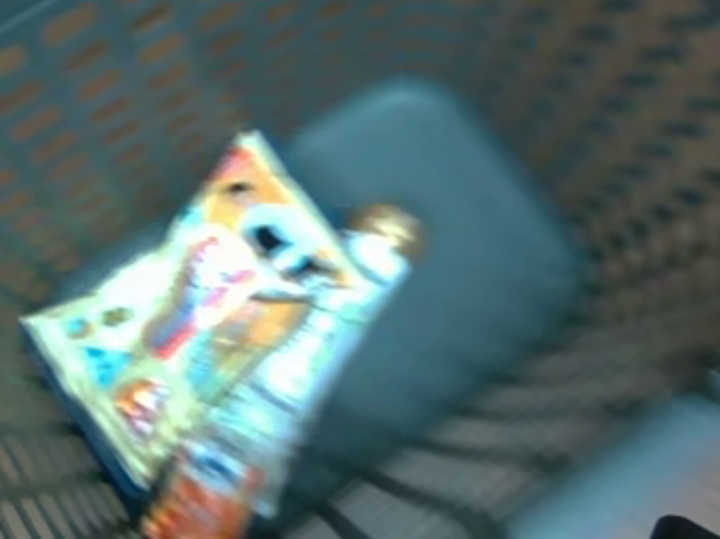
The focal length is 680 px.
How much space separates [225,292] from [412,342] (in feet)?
0.458

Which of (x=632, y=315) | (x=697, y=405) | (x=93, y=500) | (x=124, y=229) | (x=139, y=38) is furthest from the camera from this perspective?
(x=124, y=229)

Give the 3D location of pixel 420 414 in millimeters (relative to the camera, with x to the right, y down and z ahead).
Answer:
(40, 99, 466)

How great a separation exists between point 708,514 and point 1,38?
1.719ft

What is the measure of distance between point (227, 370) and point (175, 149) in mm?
142

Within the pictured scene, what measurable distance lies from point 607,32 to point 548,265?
0.168 m

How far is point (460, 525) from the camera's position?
256 millimetres

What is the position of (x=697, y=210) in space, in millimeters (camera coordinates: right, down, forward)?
(180, -31, 395)

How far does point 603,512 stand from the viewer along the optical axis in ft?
0.718

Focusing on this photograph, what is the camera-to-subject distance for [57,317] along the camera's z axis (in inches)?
16.89

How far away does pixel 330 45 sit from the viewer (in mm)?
444

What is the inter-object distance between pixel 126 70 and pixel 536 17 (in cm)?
24.0

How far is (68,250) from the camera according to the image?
1.416 ft

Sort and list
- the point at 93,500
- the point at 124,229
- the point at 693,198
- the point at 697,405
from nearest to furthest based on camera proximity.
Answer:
the point at 697,405 → the point at 93,500 → the point at 693,198 → the point at 124,229

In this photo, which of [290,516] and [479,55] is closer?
[290,516]

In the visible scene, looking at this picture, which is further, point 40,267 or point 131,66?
point 40,267

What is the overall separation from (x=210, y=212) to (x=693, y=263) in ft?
0.918

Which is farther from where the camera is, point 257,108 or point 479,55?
point 479,55

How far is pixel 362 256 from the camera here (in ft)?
1.423

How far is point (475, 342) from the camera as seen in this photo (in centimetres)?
48.5

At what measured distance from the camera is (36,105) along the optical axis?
0.316 metres

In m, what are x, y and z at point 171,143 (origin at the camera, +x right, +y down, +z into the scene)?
(-0.117, -0.078, 0.415)

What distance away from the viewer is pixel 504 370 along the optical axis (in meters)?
0.477
